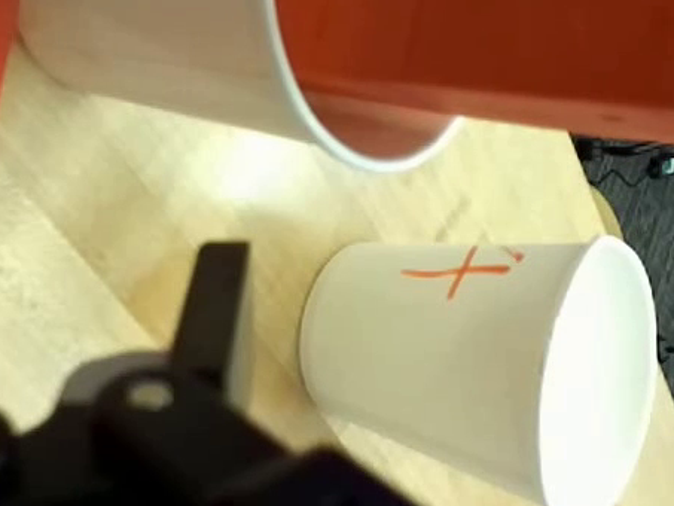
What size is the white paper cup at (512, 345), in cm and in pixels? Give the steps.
True size ≈ 10.9 cm
Edge pixels: (333, 260), (649, 411)
Size in pixels = √((649 − 333)² + (411 − 260)²) = 350 px
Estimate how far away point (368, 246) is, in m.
0.36
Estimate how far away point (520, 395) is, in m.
0.29
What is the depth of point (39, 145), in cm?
26.1
